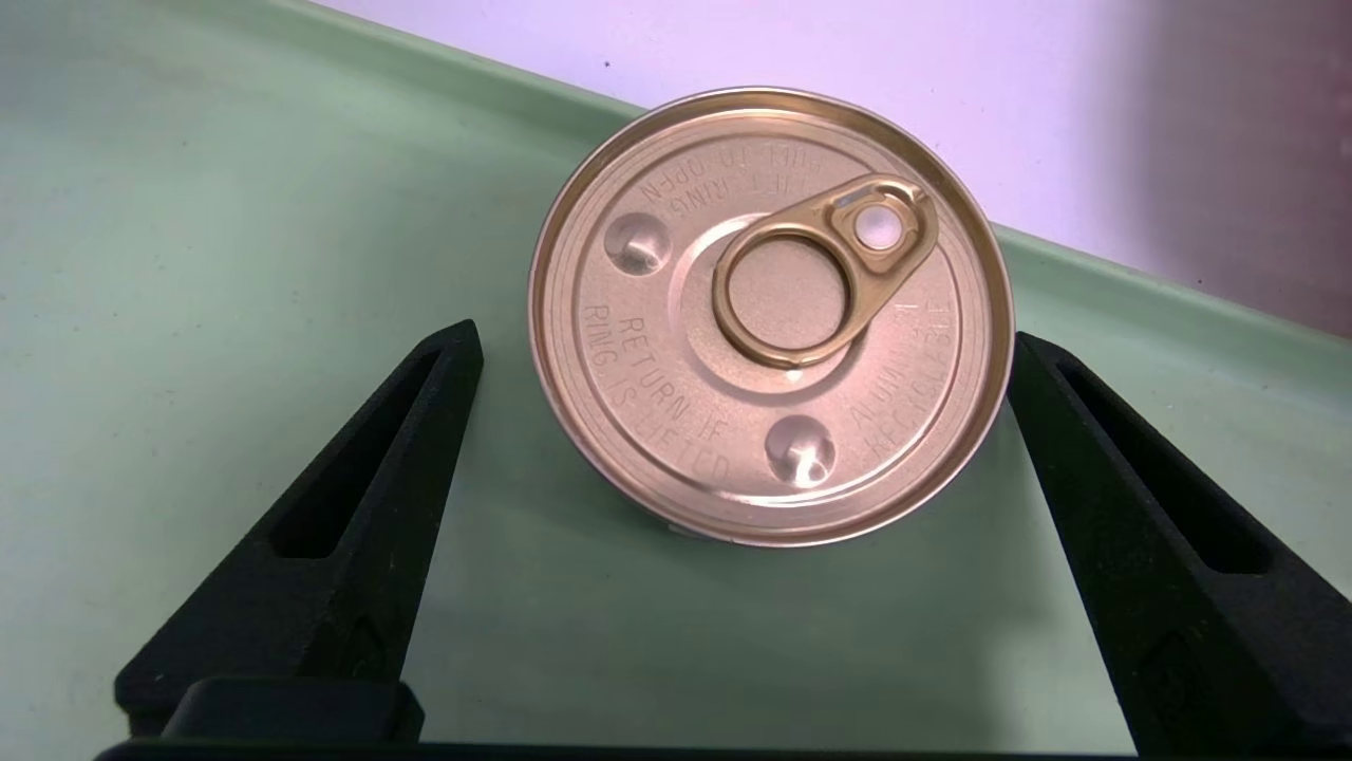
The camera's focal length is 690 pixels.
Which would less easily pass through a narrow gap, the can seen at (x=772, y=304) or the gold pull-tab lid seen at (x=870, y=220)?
the can
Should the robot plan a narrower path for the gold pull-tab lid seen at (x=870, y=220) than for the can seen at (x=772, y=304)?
yes
